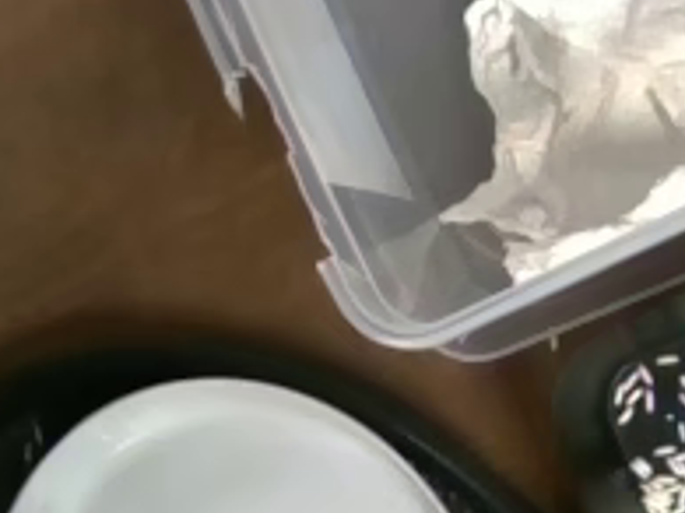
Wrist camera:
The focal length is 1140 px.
The estimated depth of pixel (110, 342) from the camera is 404 millimetres.
The estimated depth of pixel (64, 483) from the camera is 388 millimetres.
The estimated depth of pixel (272, 22) from the camera is 301 millimetres.
The estimated depth of pixel (296, 486) from the camera is 370 millimetres.
The estimated depth of pixel (409, 152) from the camera is 353 millimetres.
